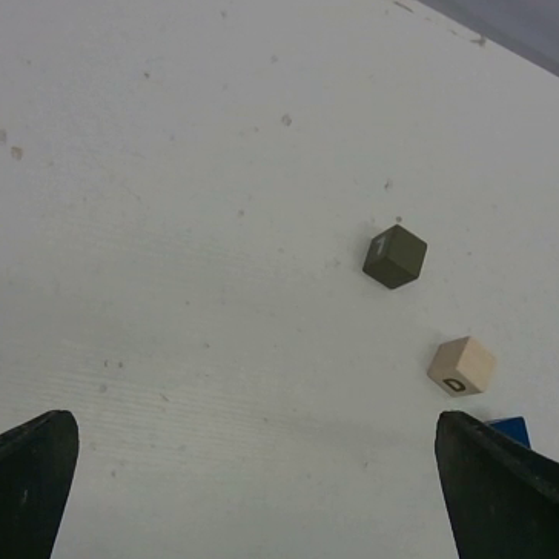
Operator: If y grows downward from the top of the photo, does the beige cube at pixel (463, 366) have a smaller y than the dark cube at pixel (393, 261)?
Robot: No.
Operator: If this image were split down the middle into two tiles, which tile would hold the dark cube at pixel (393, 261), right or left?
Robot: Right.
